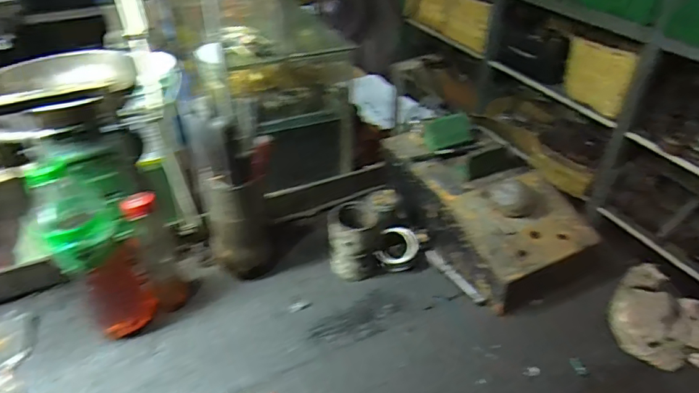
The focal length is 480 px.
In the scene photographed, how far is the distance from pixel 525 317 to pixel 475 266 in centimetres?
9.6

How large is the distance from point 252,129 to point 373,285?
0.308 metres

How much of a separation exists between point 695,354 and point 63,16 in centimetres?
285.9

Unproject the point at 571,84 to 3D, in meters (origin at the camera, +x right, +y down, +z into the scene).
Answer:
(0.732, -0.368, 1.581)

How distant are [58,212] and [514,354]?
0.601 meters

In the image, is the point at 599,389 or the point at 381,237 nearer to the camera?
the point at 599,389

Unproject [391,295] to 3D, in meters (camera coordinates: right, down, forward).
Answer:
(0.066, 0.154, 0.748)

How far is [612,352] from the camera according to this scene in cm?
63.8

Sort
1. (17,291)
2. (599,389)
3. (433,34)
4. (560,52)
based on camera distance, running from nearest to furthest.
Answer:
(599,389) → (17,291) → (560,52) → (433,34)

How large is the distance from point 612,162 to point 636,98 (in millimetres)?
346

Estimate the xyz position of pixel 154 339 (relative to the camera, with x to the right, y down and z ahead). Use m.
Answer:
(-0.274, 0.201, 0.675)

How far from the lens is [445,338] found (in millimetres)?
673

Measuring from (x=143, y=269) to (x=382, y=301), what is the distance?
35.4 centimetres

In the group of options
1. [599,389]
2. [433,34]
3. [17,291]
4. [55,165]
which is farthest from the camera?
[433,34]

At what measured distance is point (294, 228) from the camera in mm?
822

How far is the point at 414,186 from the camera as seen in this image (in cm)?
82.1

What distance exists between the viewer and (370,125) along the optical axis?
1.141m

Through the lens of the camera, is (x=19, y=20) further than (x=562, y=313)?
Yes

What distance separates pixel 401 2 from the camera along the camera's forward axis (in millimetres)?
2280

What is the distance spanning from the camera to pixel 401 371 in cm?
62.2

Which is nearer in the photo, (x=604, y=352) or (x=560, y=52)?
(x=604, y=352)

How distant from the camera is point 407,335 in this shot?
2.232 feet

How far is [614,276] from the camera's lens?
3.020ft
